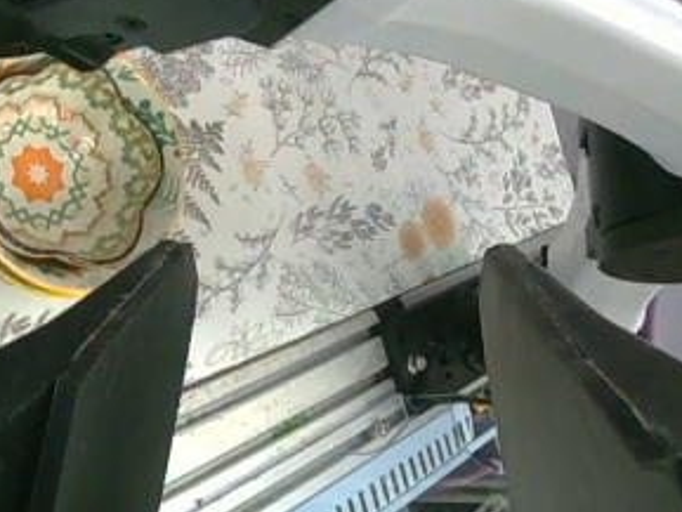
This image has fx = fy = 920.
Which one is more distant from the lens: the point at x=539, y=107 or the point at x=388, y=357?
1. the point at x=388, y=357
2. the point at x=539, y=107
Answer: 2
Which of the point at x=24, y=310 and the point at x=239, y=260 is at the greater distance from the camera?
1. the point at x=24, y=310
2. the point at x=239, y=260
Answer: 2
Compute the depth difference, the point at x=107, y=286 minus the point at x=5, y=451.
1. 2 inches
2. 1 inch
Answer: 1
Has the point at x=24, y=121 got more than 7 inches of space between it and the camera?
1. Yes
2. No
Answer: 1
